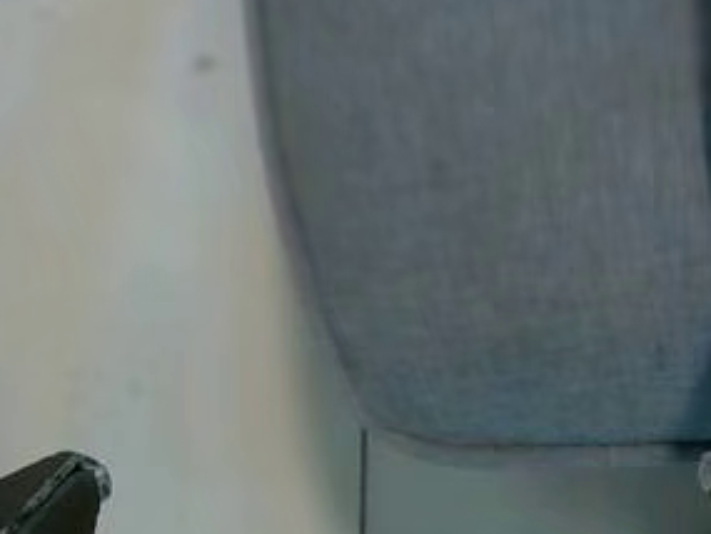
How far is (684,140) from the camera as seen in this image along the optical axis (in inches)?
9.29

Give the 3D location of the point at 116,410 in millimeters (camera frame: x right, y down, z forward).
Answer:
(-138, 83, 575)

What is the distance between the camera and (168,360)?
57.2 cm

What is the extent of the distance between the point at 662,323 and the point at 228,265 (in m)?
0.362

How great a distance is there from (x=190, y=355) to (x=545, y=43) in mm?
368

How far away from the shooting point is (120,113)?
597 millimetres

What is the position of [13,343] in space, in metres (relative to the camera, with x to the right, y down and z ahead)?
(-0.202, 0.046, 0.596)

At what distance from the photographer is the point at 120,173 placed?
1.945 ft

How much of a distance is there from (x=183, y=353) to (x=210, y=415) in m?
0.039

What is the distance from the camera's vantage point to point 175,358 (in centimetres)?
57.1

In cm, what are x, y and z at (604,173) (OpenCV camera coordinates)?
(5.8, -2.1, 24.1)

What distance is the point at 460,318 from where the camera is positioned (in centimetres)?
25.3

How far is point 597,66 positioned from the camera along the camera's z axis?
0.790 ft

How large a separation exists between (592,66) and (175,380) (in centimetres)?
38.0

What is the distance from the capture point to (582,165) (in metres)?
0.242

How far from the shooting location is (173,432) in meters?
0.566
